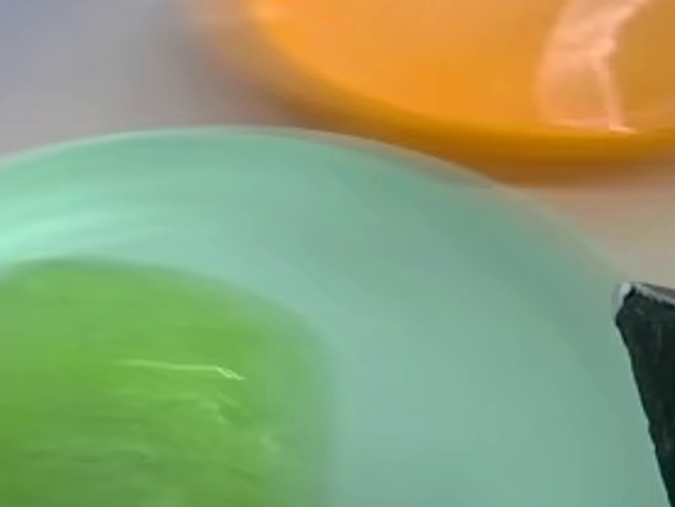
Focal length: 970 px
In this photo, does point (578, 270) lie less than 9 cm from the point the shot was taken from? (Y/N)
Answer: N
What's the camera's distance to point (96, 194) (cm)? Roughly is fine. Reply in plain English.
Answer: It's 23 cm away.
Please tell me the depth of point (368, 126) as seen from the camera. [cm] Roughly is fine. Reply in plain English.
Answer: That's 26 cm.
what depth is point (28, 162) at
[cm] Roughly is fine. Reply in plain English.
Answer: Roughly 23 cm from the viewpoint.
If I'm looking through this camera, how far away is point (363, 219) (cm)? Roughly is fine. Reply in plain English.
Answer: Somewhere near 22 cm.
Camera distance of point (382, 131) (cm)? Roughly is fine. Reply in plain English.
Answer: Maybe 25 cm.
